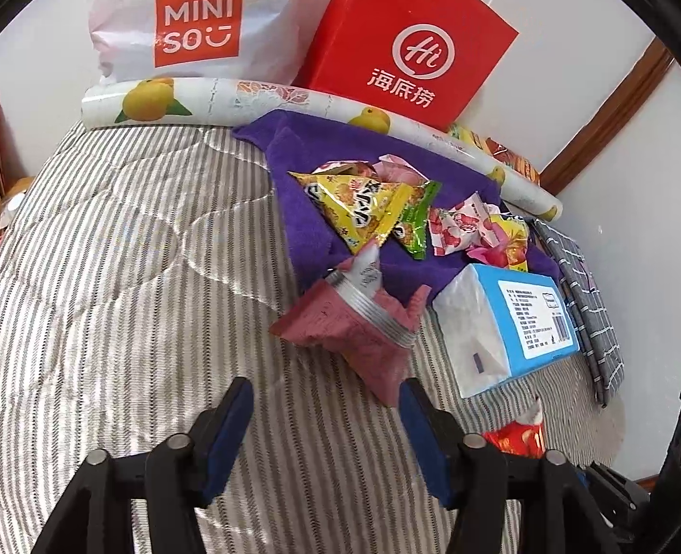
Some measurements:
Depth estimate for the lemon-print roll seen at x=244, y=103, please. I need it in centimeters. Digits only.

25.5

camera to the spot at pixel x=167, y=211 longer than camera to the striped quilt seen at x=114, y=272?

yes

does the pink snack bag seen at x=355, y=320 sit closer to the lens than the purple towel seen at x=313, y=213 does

yes

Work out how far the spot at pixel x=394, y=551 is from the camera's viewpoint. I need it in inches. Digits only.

4.7

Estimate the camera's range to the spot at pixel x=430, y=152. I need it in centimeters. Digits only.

36.2

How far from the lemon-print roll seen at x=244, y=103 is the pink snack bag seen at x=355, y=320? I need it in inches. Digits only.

9.9

